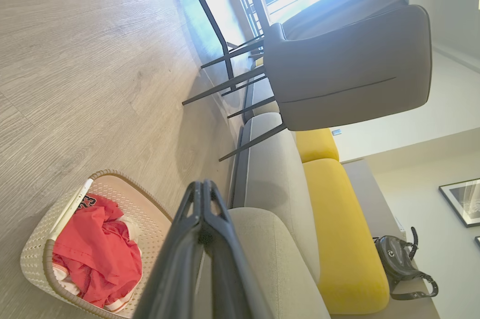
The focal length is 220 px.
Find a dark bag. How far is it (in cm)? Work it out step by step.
Position in the image: (402, 264)
Edges: (398, 237), (416, 298)
Size in the image = sqrt((416 - 398)^2 + (298 - 237)^2) = 64 px
Real size ≈ 42.0 cm
Depth = focal length * real size / size in the image = 220 * 42.0 / 64 = 144.4 cm
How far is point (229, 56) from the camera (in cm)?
139.4
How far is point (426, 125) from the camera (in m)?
2.16
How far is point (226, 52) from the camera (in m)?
1.72
